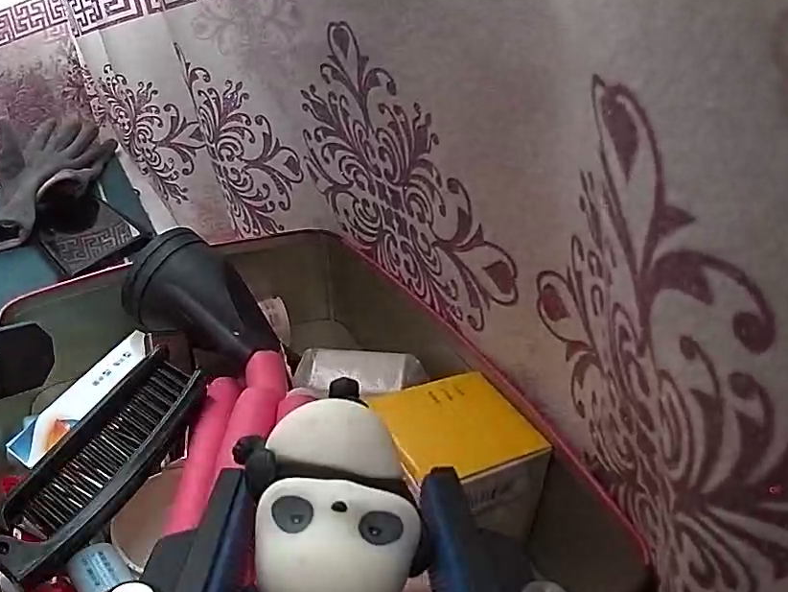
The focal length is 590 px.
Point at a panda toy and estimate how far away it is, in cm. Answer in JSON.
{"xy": [337, 521], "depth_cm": 9.9}
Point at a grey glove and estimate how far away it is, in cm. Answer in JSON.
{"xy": [60, 162], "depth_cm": 53.2}
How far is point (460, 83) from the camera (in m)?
0.15
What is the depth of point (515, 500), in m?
0.17
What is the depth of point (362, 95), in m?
0.20
